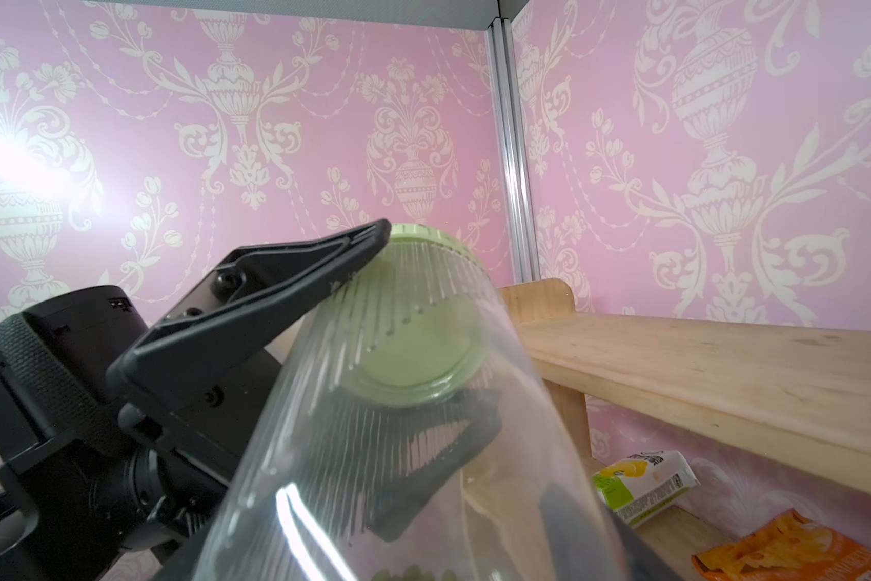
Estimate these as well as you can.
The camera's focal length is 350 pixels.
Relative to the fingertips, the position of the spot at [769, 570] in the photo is lower.
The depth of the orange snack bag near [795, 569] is 266 mm.
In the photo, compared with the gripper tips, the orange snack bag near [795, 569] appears lower.
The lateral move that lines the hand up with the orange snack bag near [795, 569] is 298 mm right.
